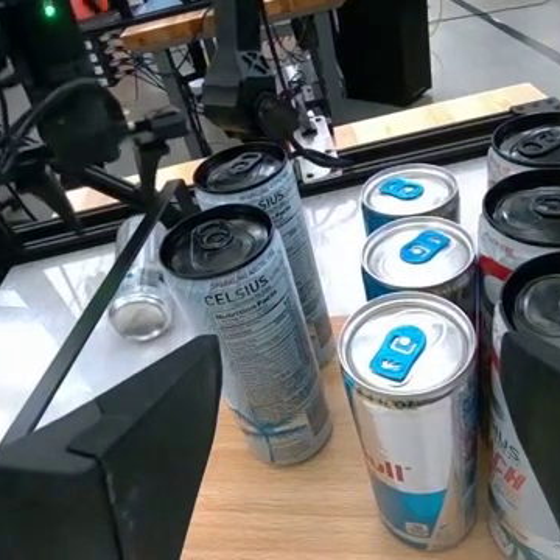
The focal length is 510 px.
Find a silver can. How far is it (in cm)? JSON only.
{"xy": [406, 341], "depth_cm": 19.5}
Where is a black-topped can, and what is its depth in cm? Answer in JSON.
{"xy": [545, 140], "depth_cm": 25.3}
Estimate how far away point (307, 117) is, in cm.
64.1
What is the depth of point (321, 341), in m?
0.355
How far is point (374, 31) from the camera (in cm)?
248.8
